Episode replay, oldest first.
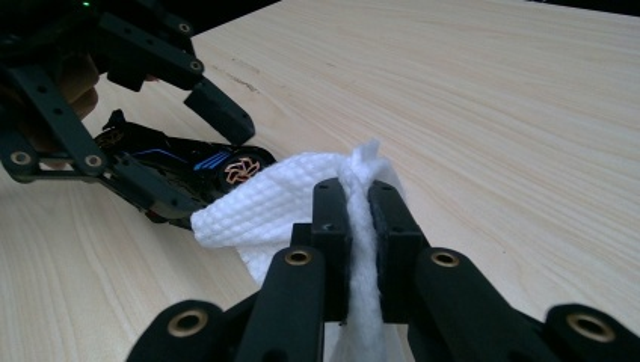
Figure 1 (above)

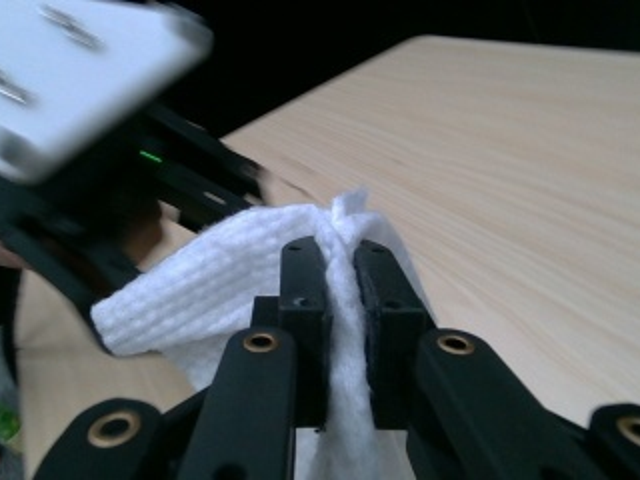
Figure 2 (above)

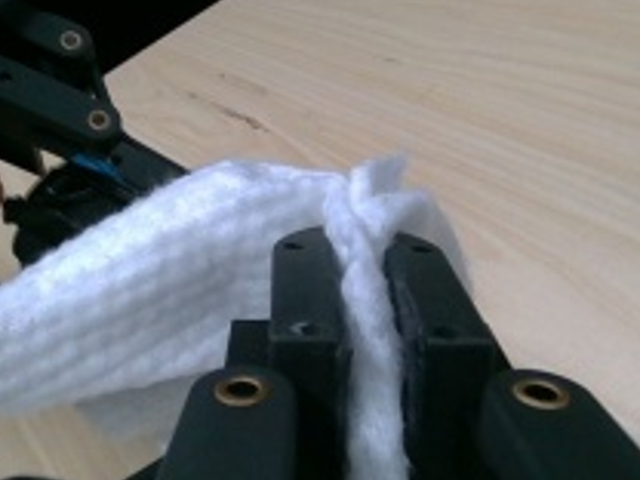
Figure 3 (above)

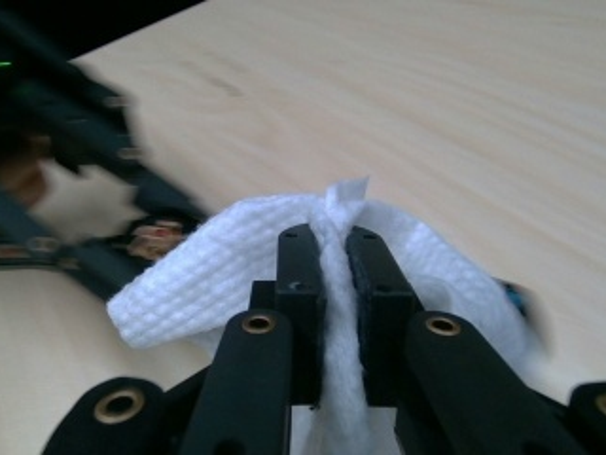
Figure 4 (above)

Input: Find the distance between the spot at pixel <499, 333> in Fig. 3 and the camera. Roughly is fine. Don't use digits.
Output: Twenty-three centimetres.
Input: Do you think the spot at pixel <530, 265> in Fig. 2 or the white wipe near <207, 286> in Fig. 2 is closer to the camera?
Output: The white wipe near <207, 286> in Fig. 2.
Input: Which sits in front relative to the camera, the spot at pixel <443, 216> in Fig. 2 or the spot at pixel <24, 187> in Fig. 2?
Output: The spot at pixel <24, 187> in Fig. 2.
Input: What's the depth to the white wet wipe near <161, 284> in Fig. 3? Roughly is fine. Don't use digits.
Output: Twelve centimetres.
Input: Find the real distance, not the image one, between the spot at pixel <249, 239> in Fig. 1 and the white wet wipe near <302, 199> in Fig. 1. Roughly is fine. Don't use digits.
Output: Three centimetres.
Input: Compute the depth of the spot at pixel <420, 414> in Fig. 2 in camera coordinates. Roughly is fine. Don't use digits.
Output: Seven centimetres.
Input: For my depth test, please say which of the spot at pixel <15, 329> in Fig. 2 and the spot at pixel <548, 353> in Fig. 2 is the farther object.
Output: The spot at pixel <15, 329> in Fig. 2.
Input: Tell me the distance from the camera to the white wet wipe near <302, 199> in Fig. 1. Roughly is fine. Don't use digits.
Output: Twelve centimetres.
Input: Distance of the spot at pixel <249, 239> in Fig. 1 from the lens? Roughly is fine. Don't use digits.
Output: Thirteen centimetres.
